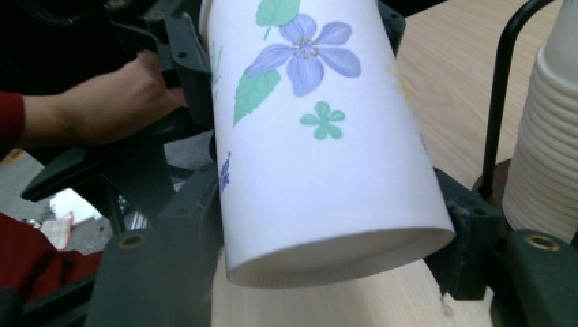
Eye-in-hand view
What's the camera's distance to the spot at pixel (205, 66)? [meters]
0.087m from the camera.
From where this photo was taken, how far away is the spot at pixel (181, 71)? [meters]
I'd estimate 0.086m.
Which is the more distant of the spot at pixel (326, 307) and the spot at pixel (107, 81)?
I'd go with the spot at pixel (107, 81).
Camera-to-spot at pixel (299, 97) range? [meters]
I'd estimate 0.059m.
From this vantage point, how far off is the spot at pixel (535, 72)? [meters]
Roughly 0.129m.
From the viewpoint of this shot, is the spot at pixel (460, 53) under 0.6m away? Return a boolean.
true
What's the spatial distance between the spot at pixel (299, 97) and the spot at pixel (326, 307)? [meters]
0.173m
